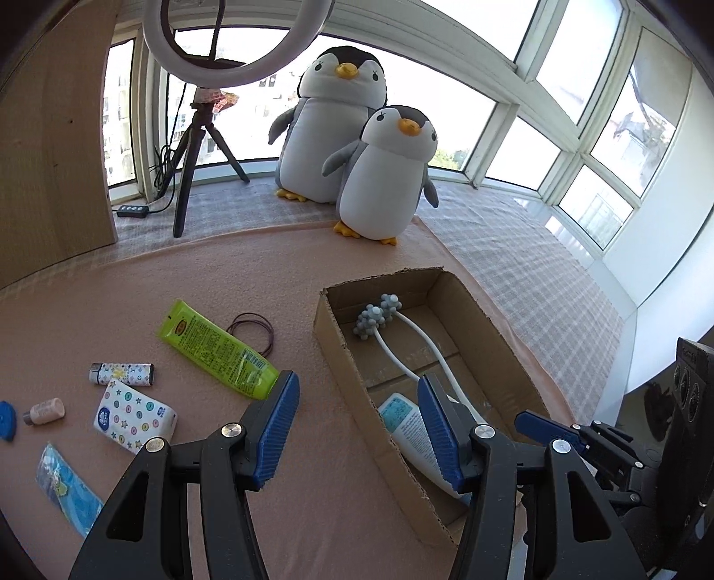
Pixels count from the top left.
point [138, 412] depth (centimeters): 16.0
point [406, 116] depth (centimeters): 29.0
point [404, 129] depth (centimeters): 29.3
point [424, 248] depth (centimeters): 45.7
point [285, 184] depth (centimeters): 43.9
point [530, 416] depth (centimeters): 15.6
